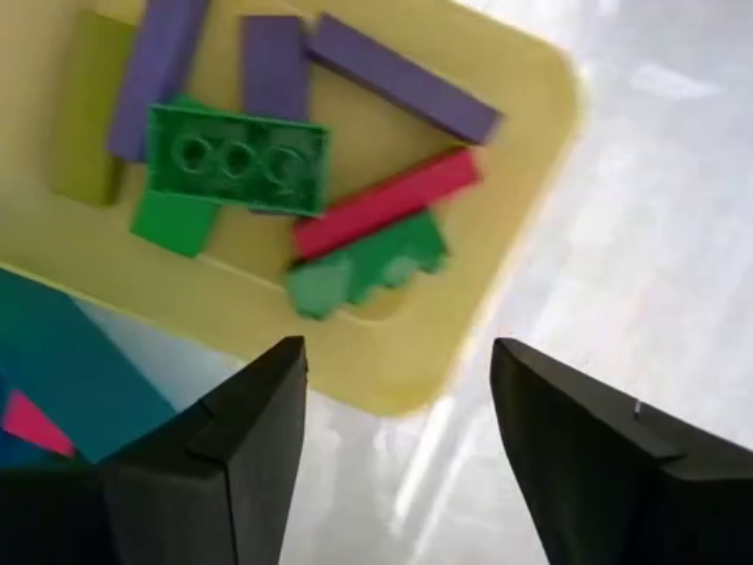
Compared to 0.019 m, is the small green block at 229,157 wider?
yes
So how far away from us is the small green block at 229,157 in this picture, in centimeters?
The camera is 19.1 cm from the small green block at 229,157.
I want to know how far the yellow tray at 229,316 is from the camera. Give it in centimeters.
19.9 cm, roughly.
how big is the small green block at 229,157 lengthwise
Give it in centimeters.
I'd say 6.8 cm.
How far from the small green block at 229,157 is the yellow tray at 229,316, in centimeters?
Just about 6.0 cm.
